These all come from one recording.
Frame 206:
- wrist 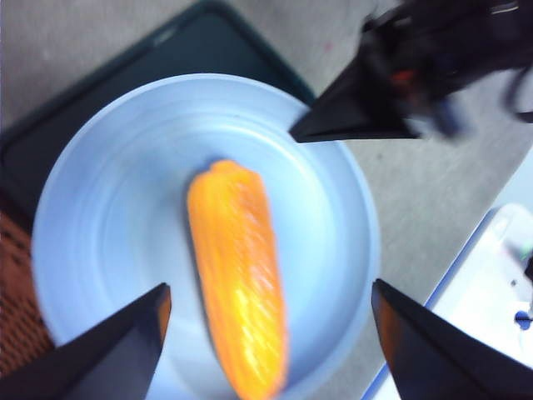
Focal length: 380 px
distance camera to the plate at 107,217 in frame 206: 10 inches.
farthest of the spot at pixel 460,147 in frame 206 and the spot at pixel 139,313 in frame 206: The spot at pixel 460,147 in frame 206.
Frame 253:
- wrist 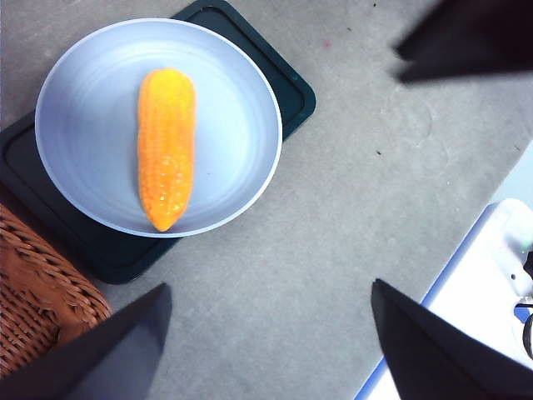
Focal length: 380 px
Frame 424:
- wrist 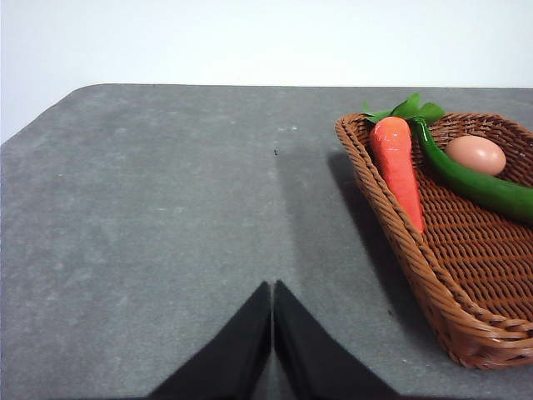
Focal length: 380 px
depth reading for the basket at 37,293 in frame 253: 10 inches.
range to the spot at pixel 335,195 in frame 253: 15 inches.
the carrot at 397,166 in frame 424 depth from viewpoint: 14 inches.
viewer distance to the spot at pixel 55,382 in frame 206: 3 inches.
